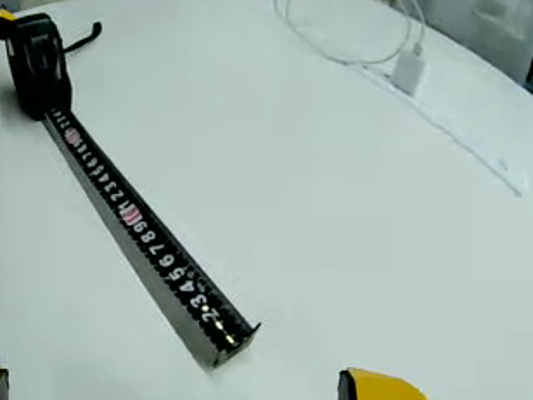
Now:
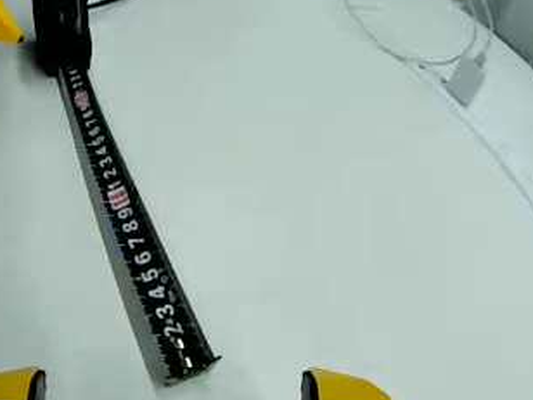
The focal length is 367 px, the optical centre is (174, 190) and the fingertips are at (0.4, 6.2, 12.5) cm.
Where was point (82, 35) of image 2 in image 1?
[61, 80]
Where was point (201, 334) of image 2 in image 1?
[236, 312]
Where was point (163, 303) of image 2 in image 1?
[195, 294]
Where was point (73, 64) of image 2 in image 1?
[56, 107]
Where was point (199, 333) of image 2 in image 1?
[234, 312]
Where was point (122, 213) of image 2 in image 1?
[137, 227]
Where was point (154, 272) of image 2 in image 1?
[180, 271]
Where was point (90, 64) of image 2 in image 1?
[72, 105]
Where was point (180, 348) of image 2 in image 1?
[221, 329]
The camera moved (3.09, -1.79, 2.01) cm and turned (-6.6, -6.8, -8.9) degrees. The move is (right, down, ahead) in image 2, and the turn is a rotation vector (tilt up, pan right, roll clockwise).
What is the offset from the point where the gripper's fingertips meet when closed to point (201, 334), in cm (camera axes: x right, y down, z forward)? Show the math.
Same point in image 1: (236, 312)
Lens distortion: small
With the camera's turn undone = (236, 312) rotated by (6.6, 6.8, 8.9) degrees = (263, 280)
Shift in x = 263 - 201 = 62 px
Pixels from centre = 263 - 174 = 89 px
Depth = (focal length × move right - pixels from centre × move ahead) / shift = (367 × 3.09 - 89 × 2.01) / 62 = (1134.03 - 178.89) / 62 = 955.14 / 62 = 15.4 cm
Right of the camera ≈ 1.2 cm
Down from the camera ≈ 6.3 cm
Offset = (right, down, depth) - fingertips = (1.2, 6.3, 15.4) - (0.4, 6.2, 12.5) = (0.8, 0.1, 2.9) cm
If I closed now, would that point be between the fingertips? no
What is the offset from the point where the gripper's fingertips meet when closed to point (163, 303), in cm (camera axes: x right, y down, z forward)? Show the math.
Same point in image 1: (195, 294)
Lens distortion: small
With the camera's turn undone = (195, 294) rotated by (6.6, 6.8, 8.9) degrees = (225, 256)
Shift in x = 225 - 163 = 62 px
Pixels from centre = 225 - 174 = 51 px
Depth = (focal length × move right - pixels from centre × move ahead) / shift = (367 × 3.09 - 51 × 2.01) / 62 = (1134.03 - 102.51) / 62 = 1031.52 / 62 = 16.6 cm
Right of the camera ≈ -0.5 cm
Down from the camera ≈ 5.3 cm
Offset = (right, down, depth) - fingertips = (-0.5, 5.3, 16.6) - (0.4, 6.2, 12.5) = (-0.9, -0.9, 4.1) cm
If I closed now, would that point be between the fingertips? no
